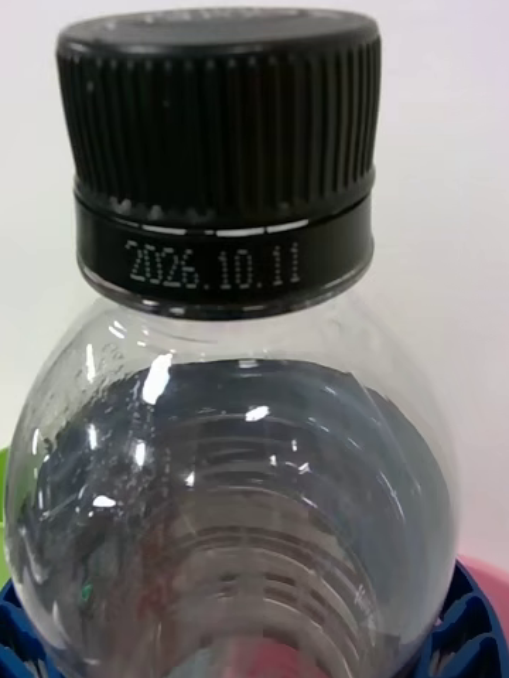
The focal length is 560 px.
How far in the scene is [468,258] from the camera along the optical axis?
0.273 metres

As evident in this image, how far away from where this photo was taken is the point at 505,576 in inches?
11.77

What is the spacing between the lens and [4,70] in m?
0.494

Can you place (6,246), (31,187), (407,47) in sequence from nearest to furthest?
(407,47) < (31,187) < (6,246)

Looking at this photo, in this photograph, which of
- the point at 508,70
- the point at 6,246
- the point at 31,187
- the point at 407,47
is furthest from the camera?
the point at 6,246

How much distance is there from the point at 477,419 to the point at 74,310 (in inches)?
14.93

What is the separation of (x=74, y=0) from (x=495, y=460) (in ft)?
1.387

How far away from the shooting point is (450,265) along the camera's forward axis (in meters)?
0.281

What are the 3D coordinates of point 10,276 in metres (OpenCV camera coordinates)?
(-0.266, -0.068, 0.597)

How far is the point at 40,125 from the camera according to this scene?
48.1cm

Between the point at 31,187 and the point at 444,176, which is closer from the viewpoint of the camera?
the point at 444,176

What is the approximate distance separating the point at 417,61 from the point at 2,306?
1.744 feet

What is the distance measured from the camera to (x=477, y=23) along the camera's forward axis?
0.799 ft

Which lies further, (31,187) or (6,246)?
(6,246)

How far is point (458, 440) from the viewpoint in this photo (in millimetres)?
303

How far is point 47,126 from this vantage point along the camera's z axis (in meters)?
0.475

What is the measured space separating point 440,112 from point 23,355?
1.737 ft

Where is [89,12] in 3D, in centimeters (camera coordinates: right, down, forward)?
(-11.9, -23.6, 40.1)

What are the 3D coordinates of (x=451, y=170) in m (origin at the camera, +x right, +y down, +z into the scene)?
(0.093, -0.080, 0.268)

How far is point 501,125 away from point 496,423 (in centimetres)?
14.3

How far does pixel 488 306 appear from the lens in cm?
27.4

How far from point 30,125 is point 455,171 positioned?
15.24 inches
